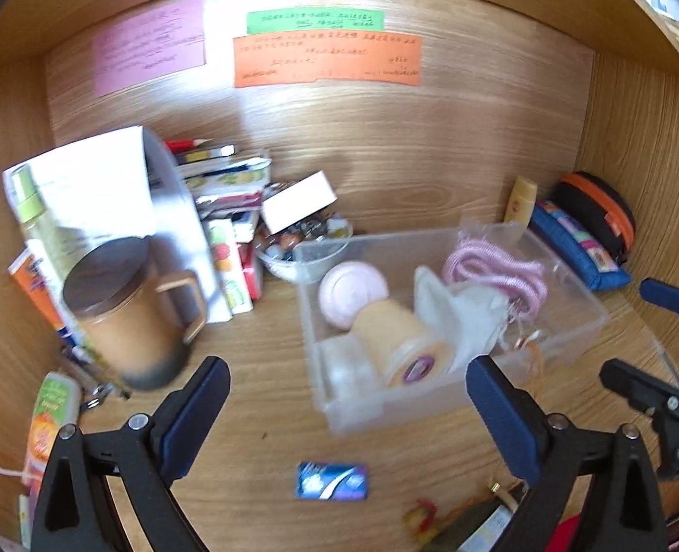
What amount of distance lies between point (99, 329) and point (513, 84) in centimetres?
52.3

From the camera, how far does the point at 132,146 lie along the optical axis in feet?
0.415

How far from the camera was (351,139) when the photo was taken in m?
0.320

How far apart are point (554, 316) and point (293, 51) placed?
1.288ft

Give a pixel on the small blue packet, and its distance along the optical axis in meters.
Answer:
(332, 481), 0.167 meters

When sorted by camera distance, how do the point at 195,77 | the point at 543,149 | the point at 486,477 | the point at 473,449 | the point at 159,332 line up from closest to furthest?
the point at 486,477 < the point at 473,449 < the point at 159,332 < the point at 195,77 < the point at 543,149

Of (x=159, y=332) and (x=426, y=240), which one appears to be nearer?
(x=159, y=332)

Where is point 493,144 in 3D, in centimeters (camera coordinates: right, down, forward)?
(21.3, -18.4, 34.4)

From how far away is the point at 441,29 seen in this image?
0.782 feet

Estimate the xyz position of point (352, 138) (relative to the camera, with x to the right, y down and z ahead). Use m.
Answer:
(0.014, -0.160, 0.320)

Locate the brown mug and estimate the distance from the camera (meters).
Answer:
(130, 316), 0.175 meters

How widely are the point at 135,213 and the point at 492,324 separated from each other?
10.78 inches

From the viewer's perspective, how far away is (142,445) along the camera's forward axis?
0.178 feet

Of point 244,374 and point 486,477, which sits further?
point 244,374

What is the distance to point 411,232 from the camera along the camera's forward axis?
28.0 cm

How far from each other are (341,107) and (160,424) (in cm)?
32.9

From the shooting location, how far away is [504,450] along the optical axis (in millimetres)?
70

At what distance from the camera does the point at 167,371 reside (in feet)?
0.725

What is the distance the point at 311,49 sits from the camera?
0.244 m
